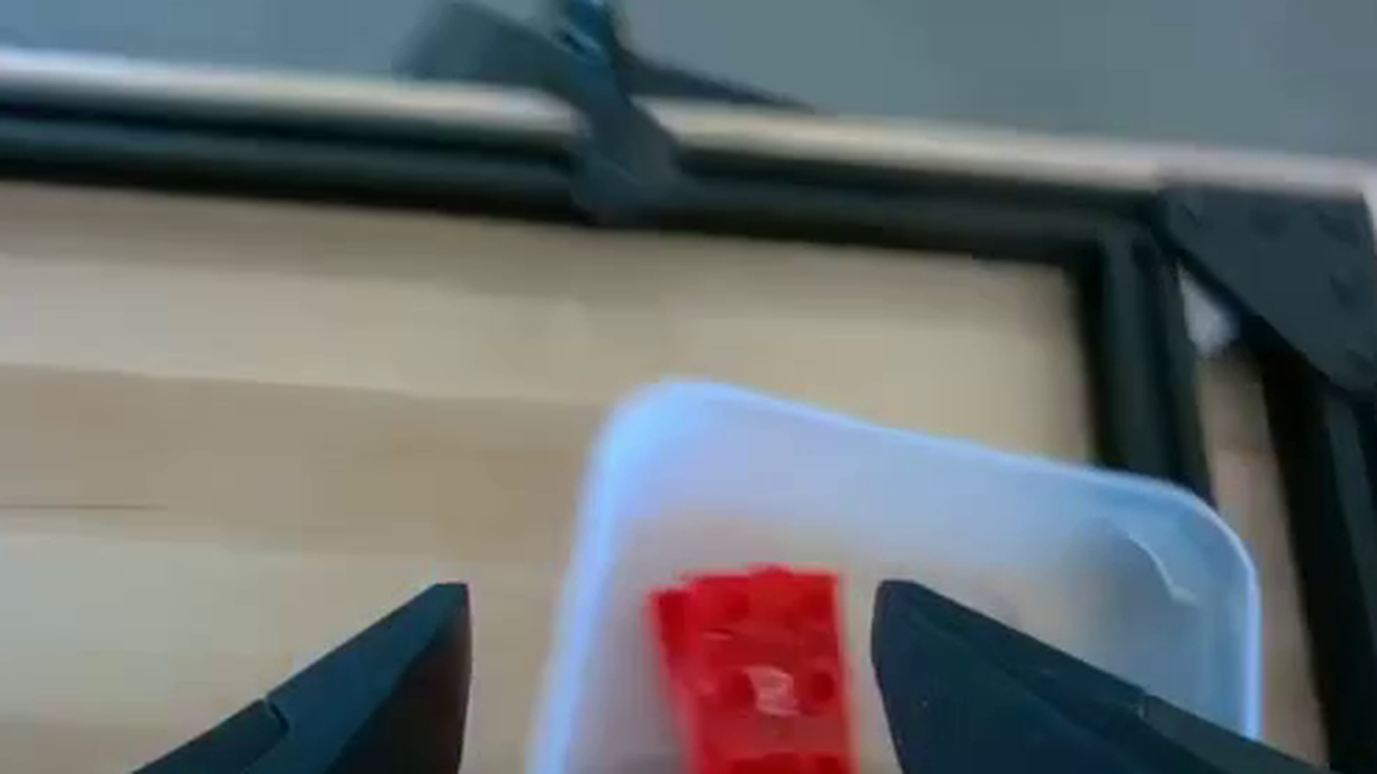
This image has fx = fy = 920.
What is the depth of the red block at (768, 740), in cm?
18.4
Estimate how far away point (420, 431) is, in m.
0.241
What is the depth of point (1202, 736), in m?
0.069
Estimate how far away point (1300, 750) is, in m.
0.226
